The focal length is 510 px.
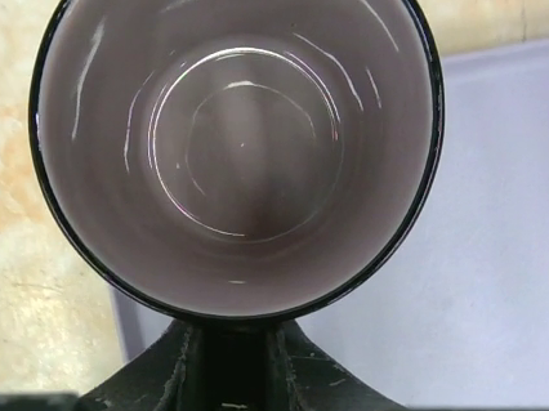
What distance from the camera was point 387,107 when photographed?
12.1 centimetres

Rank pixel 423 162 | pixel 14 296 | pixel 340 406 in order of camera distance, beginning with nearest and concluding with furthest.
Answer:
pixel 340 406 < pixel 423 162 < pixel 14 296

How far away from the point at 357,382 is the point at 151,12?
0.092 m

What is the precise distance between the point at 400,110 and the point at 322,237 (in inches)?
1.45

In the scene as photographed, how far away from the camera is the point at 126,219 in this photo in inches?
4.80

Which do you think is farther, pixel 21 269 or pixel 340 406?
pixel 21 269

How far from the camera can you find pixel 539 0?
0.246 m

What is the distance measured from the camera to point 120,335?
23.2 cm

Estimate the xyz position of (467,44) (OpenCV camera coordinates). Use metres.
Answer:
(0.088, -0.073, 0.244)

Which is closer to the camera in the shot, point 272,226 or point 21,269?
point 272,226

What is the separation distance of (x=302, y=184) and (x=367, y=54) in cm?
3.9

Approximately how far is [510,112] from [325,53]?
5.80 inches

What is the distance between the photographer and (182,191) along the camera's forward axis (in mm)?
142

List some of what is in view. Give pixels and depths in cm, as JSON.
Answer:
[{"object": "purple-grey cup", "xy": [235, 129], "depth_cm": 14.4}, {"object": "tray", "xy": [538, 232], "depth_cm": 24.3}]

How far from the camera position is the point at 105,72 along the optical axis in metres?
0.116

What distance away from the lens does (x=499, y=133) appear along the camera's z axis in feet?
0.795

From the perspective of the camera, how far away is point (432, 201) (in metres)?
0.240

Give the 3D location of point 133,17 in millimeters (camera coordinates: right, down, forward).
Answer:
(-32, -43, 116)
